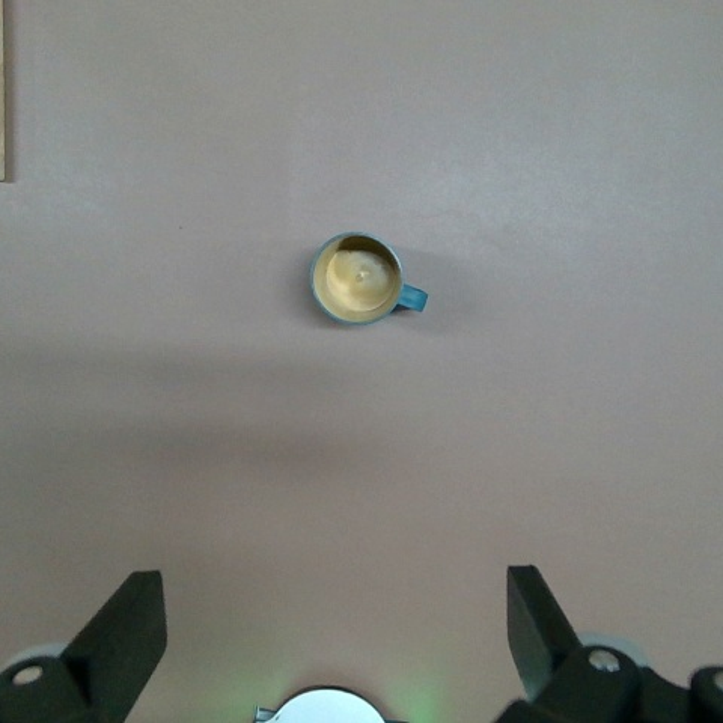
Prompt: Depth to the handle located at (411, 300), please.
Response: 55.2 cm

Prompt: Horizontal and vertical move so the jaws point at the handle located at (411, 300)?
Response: 4.7 cm right; 7.4 cm up

